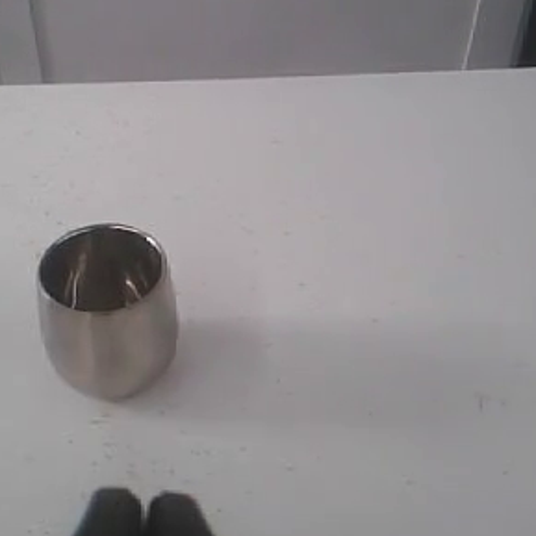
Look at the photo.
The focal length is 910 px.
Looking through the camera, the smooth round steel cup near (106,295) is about 50.5 cm away.
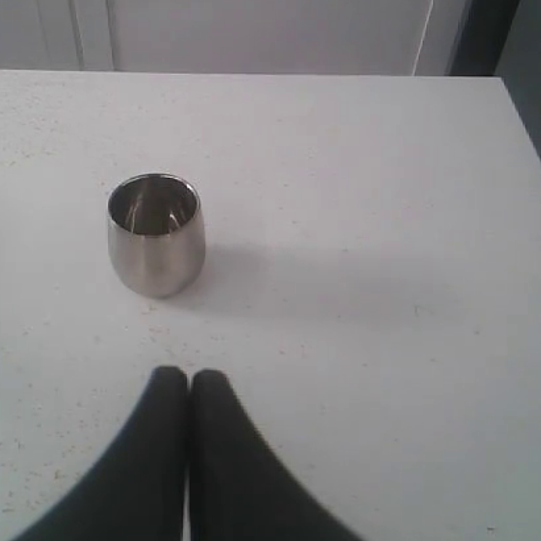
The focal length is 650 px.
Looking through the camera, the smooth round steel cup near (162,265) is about 46.4 cm away.
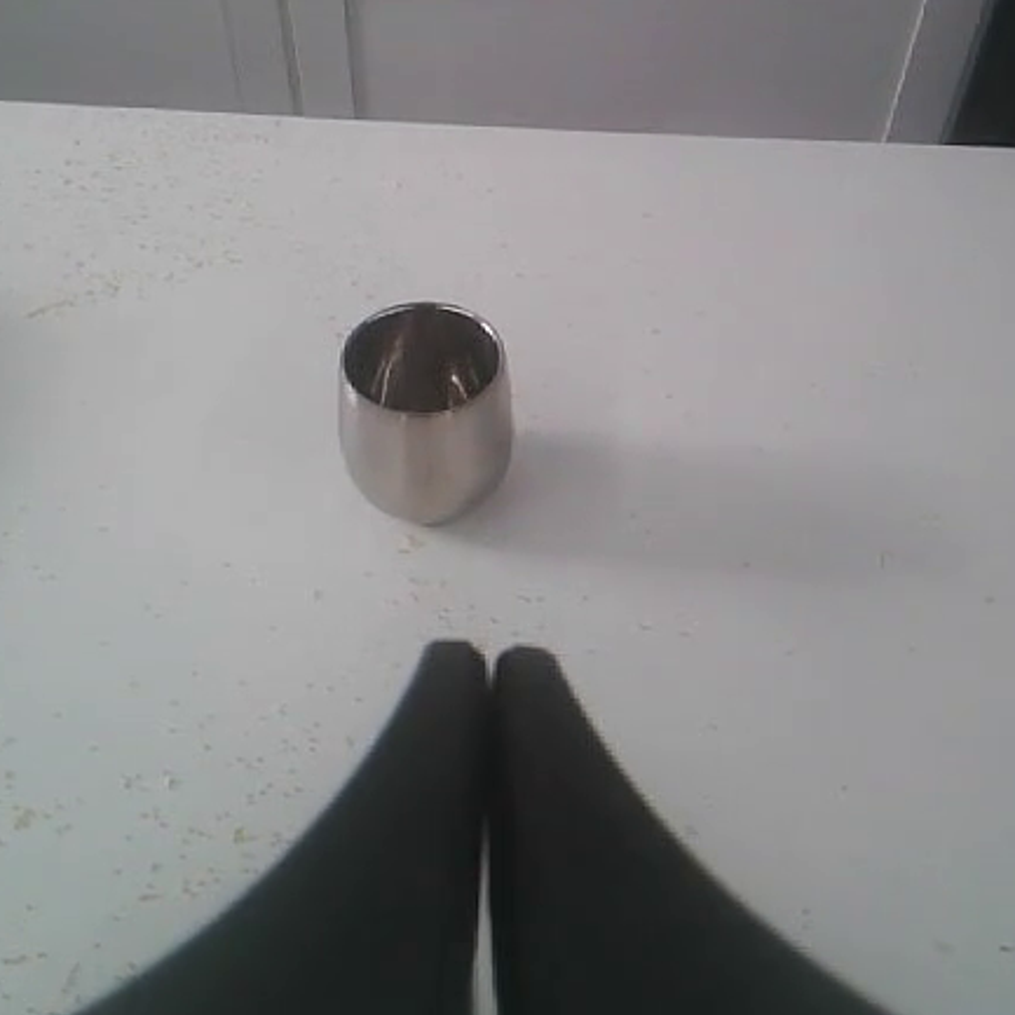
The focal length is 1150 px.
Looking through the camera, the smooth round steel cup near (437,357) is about 50.0 cm away.
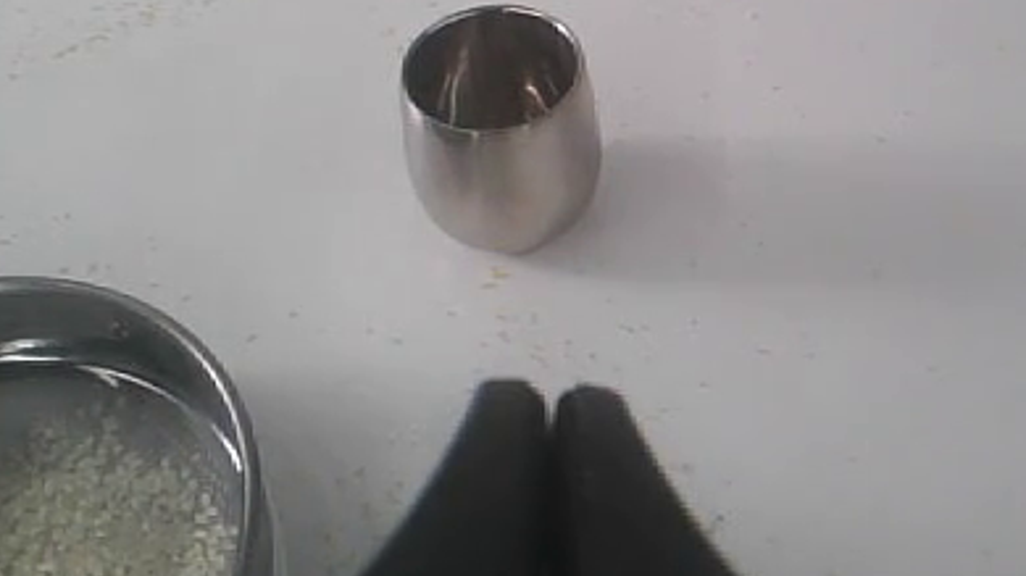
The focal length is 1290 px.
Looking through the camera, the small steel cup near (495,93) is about 50.3 cm away.
